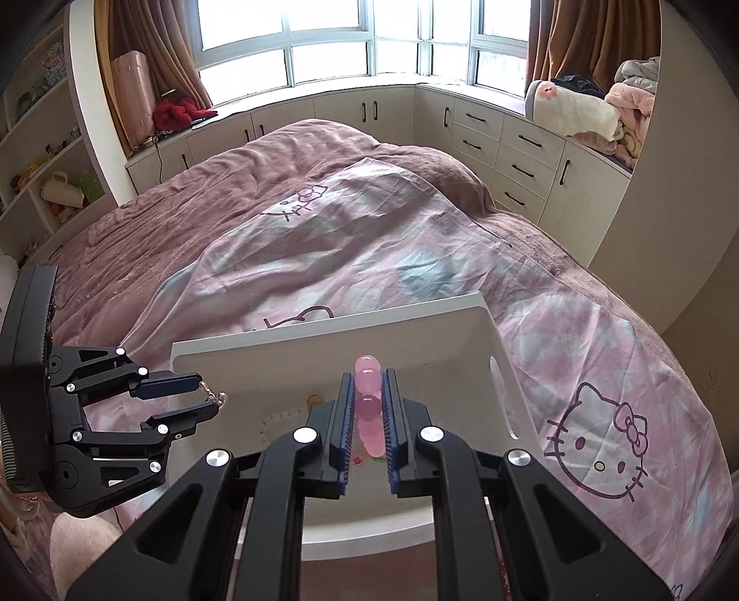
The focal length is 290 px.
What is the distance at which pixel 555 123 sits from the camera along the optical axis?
82.4 centimetres

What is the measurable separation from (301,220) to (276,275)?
0.323 ft

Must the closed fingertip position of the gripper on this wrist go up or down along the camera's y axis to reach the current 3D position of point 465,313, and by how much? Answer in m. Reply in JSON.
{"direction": "up", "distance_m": 0.032}

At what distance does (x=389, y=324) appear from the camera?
230mm

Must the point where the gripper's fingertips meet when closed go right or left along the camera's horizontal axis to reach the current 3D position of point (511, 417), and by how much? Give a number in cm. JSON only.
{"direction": "right", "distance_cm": 12.9}

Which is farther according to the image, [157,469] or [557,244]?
[557,244]

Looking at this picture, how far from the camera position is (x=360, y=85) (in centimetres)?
133.8

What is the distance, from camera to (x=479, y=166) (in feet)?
4.519

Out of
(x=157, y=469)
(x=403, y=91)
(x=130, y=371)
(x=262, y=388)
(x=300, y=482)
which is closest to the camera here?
(x=300, y=482)

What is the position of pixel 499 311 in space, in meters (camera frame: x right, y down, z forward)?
(0.171, 0.004, 0.348)

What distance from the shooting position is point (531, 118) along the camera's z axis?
0.910 metres

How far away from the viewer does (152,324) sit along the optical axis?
30.8 centimetres

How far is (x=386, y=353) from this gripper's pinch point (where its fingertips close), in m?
0.143

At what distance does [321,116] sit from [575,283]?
1.536m

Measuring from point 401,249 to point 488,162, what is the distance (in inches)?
51.28

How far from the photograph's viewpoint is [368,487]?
9.26 inches

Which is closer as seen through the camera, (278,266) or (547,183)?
(278,266)

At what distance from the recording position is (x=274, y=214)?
0.412m

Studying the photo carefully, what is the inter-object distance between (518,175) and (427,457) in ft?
4.969

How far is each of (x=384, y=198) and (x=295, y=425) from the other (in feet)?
1.197

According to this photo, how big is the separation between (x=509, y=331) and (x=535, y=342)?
3.7cm

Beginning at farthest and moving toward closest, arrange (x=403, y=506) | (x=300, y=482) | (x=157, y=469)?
(x=403, y=506)
(x=157, y=469)
(x=300, y=482)

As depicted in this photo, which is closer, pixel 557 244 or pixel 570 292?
pixel 570 292

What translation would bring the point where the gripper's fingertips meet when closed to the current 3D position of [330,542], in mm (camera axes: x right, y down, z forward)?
(-26, 115, 8)

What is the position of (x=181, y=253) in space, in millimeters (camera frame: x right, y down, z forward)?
(-326, -95, 409)

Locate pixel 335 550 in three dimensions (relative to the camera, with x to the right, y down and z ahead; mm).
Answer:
(-22, 157, 133)

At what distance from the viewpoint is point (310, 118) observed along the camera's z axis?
4.270 feet
